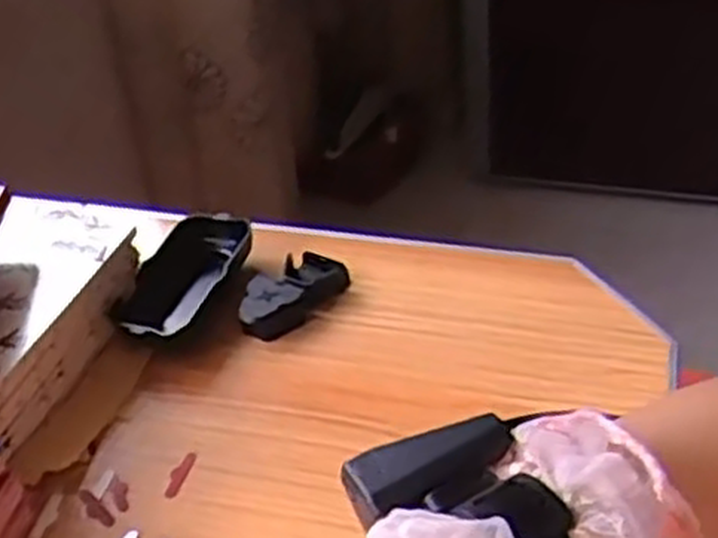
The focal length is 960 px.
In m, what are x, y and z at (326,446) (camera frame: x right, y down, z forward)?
(-0.017, 0.092, 0.495)

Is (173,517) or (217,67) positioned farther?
(217,67)

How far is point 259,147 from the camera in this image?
1692mm

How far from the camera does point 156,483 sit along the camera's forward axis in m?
0.487

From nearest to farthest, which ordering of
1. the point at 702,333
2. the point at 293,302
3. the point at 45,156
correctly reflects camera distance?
the point at 293,302
the point at 45,156
the point at 702,333

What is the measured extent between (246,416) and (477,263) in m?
0.180

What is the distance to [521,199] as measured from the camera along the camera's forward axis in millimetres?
2103

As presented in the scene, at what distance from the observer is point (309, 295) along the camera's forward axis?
0.572 metres

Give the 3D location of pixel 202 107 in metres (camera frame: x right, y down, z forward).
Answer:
(-0.262, -0.270, 1.607)

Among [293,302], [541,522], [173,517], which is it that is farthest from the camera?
[293,302]

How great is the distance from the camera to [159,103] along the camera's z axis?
5.287 ft

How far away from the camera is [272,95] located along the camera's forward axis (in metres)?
1.572

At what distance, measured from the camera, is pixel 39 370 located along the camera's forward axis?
0.512m

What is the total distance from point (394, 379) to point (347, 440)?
50mm

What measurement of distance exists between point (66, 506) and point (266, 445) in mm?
104

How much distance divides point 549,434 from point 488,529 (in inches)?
2.30

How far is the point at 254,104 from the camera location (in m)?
1.595

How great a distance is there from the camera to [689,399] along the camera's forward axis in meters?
0.418

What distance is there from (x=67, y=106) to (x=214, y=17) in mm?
342

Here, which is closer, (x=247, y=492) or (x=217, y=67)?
(x=247, y=492)

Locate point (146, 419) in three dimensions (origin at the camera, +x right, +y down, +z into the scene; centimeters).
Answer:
(-11.5, 8.1, 51.8)

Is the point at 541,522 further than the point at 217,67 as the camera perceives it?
No

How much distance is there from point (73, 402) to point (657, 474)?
0.326m
